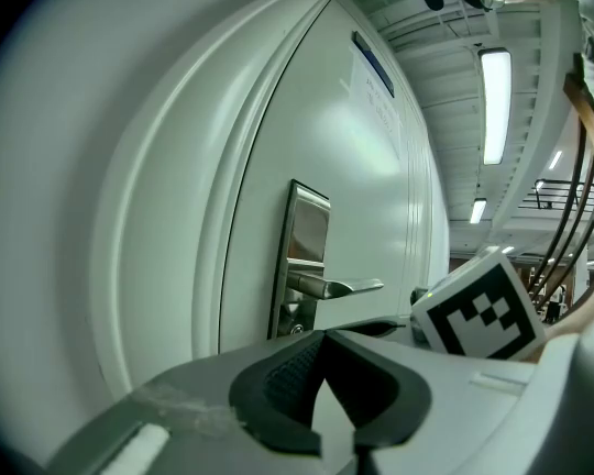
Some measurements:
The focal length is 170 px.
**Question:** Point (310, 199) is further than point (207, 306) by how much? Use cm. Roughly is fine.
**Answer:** Approximately 7 cm.

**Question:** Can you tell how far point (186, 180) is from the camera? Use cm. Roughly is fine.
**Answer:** Approximately 12 cm.

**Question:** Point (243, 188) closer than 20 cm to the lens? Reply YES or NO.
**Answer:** YES.

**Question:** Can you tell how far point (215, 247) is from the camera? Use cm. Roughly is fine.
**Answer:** Approximately 15 cm.

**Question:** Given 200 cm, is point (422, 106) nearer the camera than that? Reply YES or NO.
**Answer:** YES.

